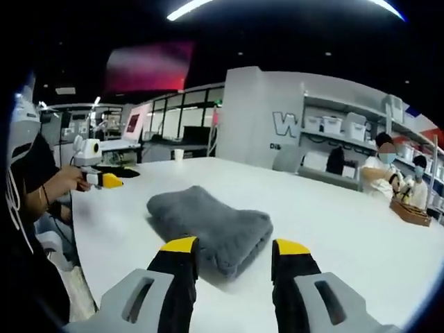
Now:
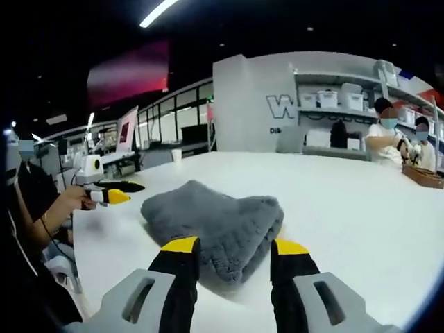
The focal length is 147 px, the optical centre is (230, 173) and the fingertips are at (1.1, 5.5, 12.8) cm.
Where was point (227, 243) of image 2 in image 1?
[228, 245]
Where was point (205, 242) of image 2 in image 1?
[210, 242]
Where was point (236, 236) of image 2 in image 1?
[236, 241]
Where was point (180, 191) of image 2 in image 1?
[185, 194]
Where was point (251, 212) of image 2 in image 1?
[248, 223]
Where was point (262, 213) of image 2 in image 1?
[257, 225]
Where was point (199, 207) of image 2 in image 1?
[204, 212]
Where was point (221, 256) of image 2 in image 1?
[223, 254]
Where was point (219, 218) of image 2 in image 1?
[221, 224]
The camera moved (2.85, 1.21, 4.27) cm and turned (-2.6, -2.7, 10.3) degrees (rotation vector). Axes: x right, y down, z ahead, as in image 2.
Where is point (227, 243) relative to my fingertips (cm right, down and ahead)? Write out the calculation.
Same point in image 1: (228, 245)
Lens distortion: too large to triangulate
Estimated depth ≈ 16.0 cm
Right of the camera ≈ -0.4 cm
Down from the camera ≈ 8.3 cm
Offset = (right, down, depth) − fingertips = (-0.4, 8.3, 16.0) − (1.1, 5.5, 12.8) = (-1.5, 2.8, 3.2) cm
Is that point where the fingertips would close? no
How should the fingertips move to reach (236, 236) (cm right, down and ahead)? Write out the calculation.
Same point in image 1: (236, 241)
Lens distortion: small
Corrected for the turn = (236, 241) rotated by (2.6, 2.7, -10.3) degrees = (254, 231)
Shift in x = 254 − 236 = 18 px
Pixels from centre = 254 − 230 = 24 px
Depth = (focal length × move right − pixels from centre × move ahead) / shift = (147 × 2.85 − 24 × 4.27) / 18 = (418.95 − 102.48) / 18 = 316.47 / 18 = 17.6 cm
Right of the camera ≈ 0.8 cm
Down from the camera ≈ 8.2 cm
Offset = (right, down, depth) − fingertips = (0.8, 8.2, 17.6) − (1.1, 5.5, 12.8) = (-0.3, 2.7, 4.8) cm
Is that point where the fingertips would close? no
